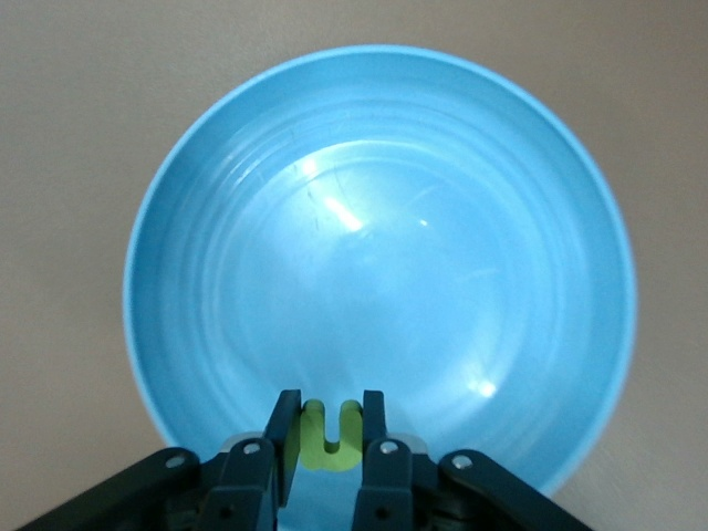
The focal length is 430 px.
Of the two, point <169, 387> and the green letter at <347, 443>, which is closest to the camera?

The green letter at <347, 443>.

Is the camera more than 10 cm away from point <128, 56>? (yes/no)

Yes.

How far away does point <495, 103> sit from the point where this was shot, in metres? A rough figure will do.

0.17 m.

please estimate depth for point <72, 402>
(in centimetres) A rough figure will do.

20 cm.

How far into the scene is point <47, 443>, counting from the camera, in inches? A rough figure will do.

8 in.

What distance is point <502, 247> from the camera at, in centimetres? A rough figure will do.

19 cm.

